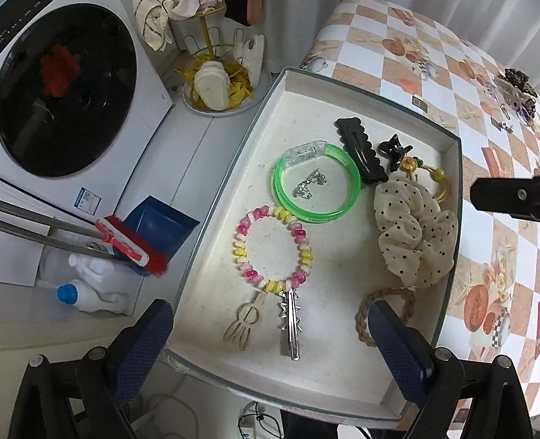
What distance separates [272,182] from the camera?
8.70 inches

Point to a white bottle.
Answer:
(96,295)

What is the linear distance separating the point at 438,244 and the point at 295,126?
17.7 centimetres

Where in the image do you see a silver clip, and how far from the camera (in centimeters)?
(292, 327), 18.3 centimeters

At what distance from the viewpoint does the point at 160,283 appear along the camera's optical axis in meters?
0.761

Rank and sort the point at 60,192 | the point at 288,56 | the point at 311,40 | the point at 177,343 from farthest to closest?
the point at 288,56
the point at 311,40
the point at 60,192
the point at 177,343

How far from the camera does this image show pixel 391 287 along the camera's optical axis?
7.64 inches

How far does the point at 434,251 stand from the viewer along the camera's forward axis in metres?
0.167

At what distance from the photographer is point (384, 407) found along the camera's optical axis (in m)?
0.156

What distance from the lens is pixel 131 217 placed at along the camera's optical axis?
31.39 inches

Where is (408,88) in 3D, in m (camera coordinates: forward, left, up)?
(0.265, -0.188, 0.182)

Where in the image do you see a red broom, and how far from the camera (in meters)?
(136, 247), 0.620 meters

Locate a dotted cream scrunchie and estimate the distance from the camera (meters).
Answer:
(415,235), 0.171 meters

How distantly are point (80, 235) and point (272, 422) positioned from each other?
0.817m

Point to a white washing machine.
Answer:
(52, 91)

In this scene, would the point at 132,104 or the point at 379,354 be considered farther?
the point at 132,104

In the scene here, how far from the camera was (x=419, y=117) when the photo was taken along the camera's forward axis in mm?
212

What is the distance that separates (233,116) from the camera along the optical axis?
94.0cm

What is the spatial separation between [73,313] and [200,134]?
2.582 ft

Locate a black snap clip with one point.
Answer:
(359,147)

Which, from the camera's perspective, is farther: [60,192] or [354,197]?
[60,192]

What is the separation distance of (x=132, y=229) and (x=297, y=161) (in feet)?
2.536

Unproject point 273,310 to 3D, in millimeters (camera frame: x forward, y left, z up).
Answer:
(194, -3, -75)
